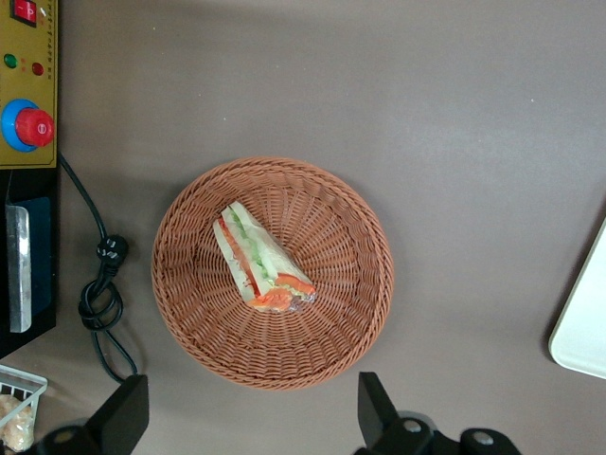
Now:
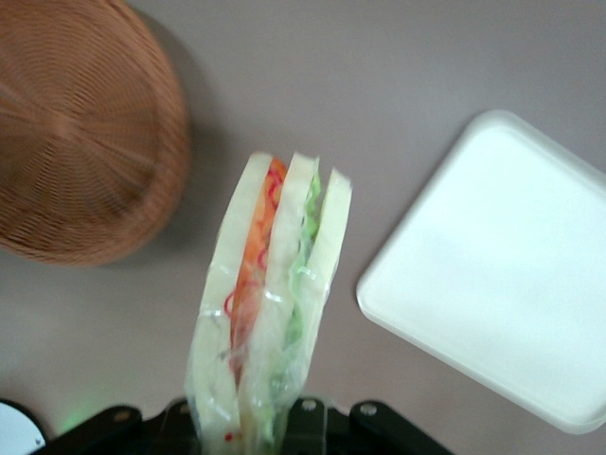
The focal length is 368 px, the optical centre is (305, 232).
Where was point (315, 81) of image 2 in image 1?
[464, 178]
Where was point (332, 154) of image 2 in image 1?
[492, 230]
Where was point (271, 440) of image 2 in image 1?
out of view
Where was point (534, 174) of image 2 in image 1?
out of view
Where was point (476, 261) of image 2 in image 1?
out of view
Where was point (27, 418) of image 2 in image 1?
out of view
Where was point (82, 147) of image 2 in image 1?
hidden
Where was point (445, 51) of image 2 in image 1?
[570, 123]
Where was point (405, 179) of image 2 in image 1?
[563, 234]
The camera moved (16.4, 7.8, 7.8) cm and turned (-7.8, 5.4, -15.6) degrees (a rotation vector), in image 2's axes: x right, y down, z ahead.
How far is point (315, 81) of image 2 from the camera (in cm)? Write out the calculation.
Same point in image 1: (464, 178)
Lens distortion: small
With the camera's turn undone = (464, 178) rotated by (7.8, -5.4, 15.6) degrees = (443, 169)
Parallax in x = 443 − 315 = 128 px
Pixels from centre = 443 − 305 = 138 px
Depth = (focal length × move right − pixels from centre × move ahead) ÷ parallax = (368 × 16.4 − 138 × 7.8) ÷ 128 = (6035.2 − 1076.4) ÷ 128 = 4958.8 ÷ 128 = 38.7 cm
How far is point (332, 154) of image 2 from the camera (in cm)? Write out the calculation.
Same point in image 1: (492, 230)
Lens distortion: small
With the camera's turn undone = (492, 230) rotated by (7.8, -5.4, 15.6) degrees = (451, 225)
Parallax in x = 451 − 332 = 119 px
Pixels from centre = 451 − 305 = 146 px
Depth = (focal length × move right − pixels from centre × move ahead) ÷ parallax = (368 × 16.4 − 146 × 7.8) ÷ 119 = (6035.2 − 1138.8) ÷ 119 = 4896.4 ÷ 119 = 41.1 cm
